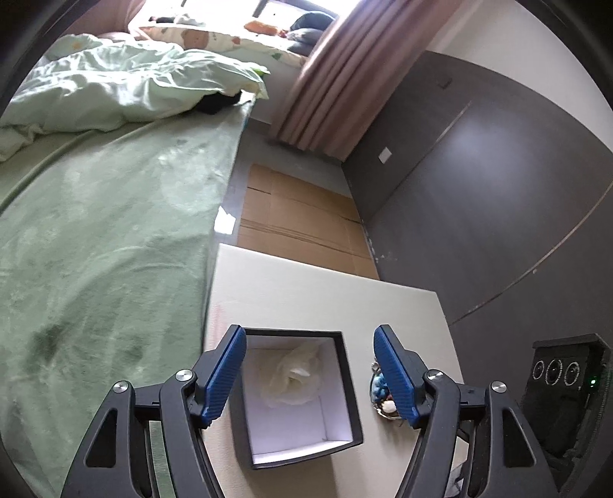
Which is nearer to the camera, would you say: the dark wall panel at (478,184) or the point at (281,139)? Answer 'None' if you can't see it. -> dark wall panel at (478,184)
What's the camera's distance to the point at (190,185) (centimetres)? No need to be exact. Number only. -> 31
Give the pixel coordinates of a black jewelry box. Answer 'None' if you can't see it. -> (299,398)
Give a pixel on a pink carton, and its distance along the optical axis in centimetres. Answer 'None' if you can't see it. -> None
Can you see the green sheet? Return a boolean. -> True
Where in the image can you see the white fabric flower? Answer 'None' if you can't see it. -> (292,377)
